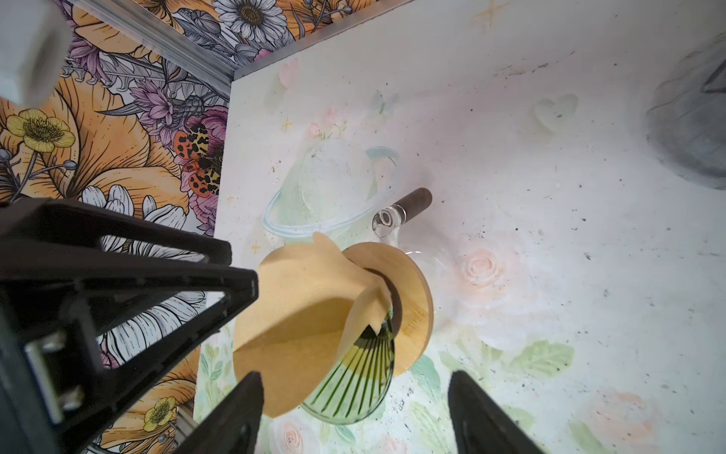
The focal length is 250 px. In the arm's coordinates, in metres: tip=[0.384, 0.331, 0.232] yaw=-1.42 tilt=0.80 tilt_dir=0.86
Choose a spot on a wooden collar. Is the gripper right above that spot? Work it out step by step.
Wooden collar: at (412, 314)
Going straight down, the gripper lands at: (432, 331)
Offset right in the picture ≈ -0.014 m
Offset up in the picture ≈ 0.010 m
Picture right, in the arm's axes = (cos(yaw), sin(yaw)) = (cos(-1.42), sin(-1.42)) = (0.150, -0.989)
Picture up, in the arm's axes = (-sin(yaw), cos(yaw)) = (0.989, 0.150)
Move = offset right × picture right + offset up × picture up = -0.014 × (0.150, -0.989) + 0.010 × (0.989, 0.150) = (0.008, 0.015) m
New position = tip + move = (0.384, 0.331) + (0.008, 0.015) = (0.392, 0.346) m
Length of the move = √(0.008² + 0.015²) = 0.017 m
Lined up (within 0.02 m)? 0.017 < 0.02, so yes
